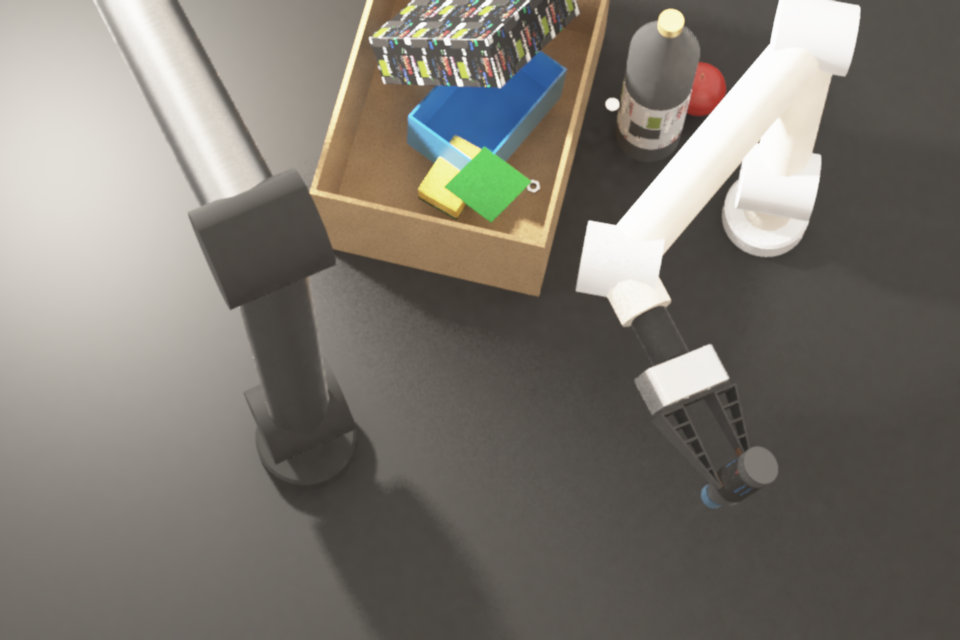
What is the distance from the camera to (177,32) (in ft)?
6.144

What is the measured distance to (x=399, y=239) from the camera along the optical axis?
8.174ft

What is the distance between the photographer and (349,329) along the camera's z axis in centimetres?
254.1

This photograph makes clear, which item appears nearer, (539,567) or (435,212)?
(539,567)

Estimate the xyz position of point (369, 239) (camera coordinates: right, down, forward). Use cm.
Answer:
(-14.3, -10.4, 251.7)

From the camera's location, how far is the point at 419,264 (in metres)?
2.556

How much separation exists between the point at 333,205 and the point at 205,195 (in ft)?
2.144

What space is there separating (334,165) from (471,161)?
0.178 metres

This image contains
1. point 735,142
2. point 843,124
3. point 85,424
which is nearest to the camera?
point 735,142

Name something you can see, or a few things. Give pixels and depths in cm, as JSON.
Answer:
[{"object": "tile", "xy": [487, 184], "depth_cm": 249.0}, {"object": "box", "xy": [467, 40], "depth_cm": 237.5}]

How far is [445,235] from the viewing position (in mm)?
2441

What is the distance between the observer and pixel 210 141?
180.1 cm

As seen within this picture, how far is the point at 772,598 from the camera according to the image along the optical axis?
242.4 centimetres

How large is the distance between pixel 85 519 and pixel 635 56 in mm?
899

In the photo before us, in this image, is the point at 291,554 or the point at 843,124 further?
the point at 843,124

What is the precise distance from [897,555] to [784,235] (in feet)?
1.441

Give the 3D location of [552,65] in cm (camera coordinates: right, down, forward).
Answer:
(9.6, -33.6, 257.2)

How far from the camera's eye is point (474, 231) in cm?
240.7
